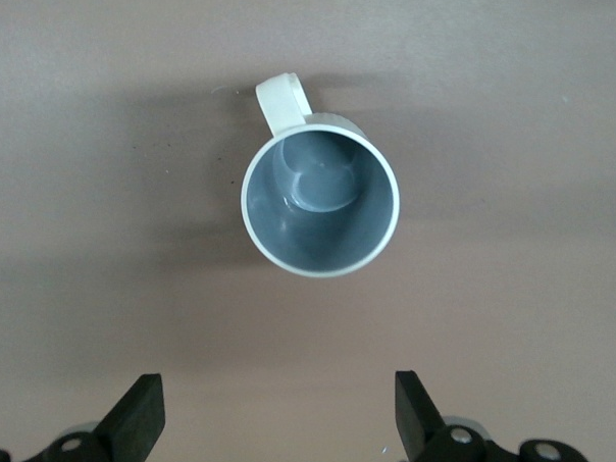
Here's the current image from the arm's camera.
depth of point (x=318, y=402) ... 15.3 in.
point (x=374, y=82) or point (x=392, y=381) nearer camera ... Point (x=374, y=82).
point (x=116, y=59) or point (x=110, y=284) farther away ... Point (x=110, y=284).
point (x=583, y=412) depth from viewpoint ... 14.9 in.
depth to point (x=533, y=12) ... 10.0 in.
